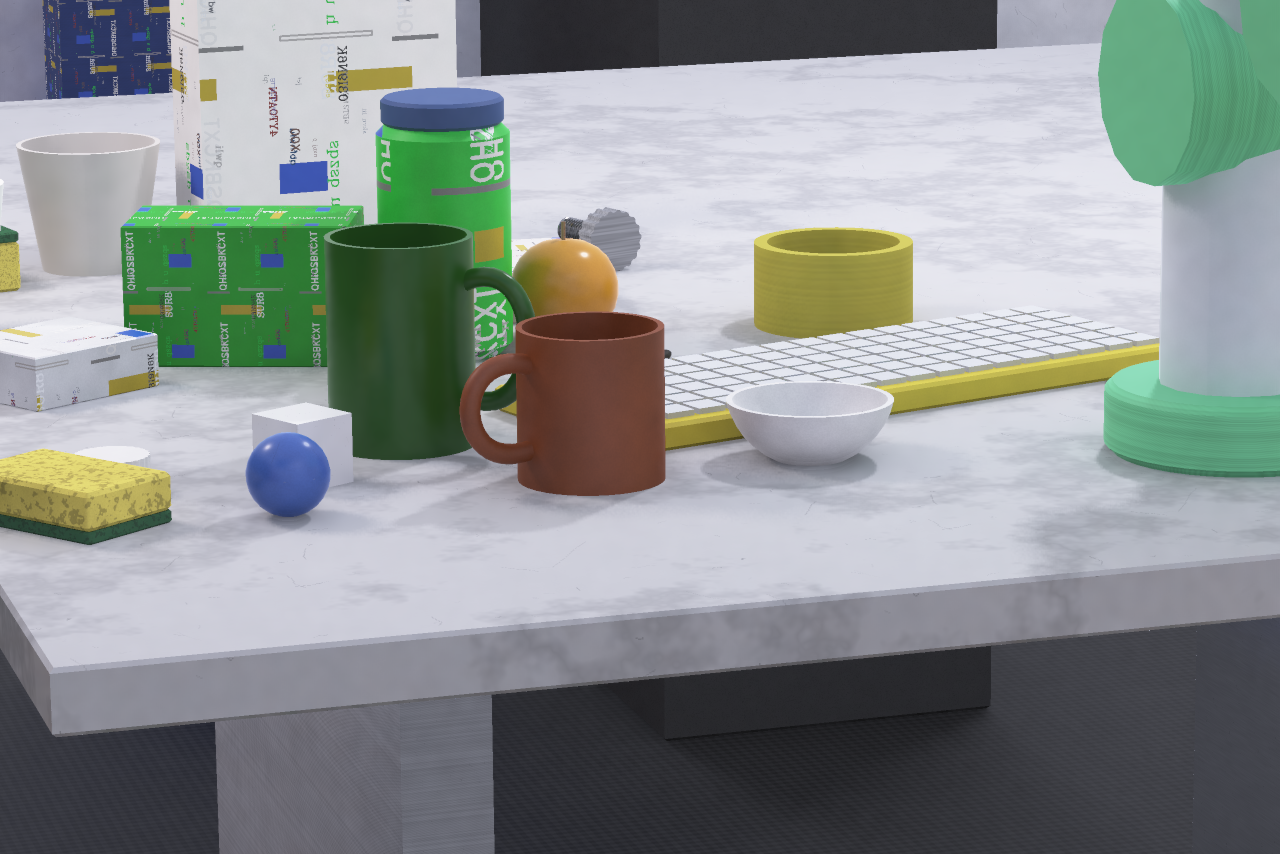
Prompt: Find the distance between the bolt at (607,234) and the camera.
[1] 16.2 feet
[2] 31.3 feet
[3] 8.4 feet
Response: [3] 8.4 feet

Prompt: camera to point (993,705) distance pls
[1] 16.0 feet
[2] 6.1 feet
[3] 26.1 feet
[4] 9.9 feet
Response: [1] 16.0 feet

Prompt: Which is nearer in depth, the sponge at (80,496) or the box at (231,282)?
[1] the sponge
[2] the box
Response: [1] the sponge

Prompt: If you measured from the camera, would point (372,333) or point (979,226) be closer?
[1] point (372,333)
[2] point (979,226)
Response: [1] point (372,333)

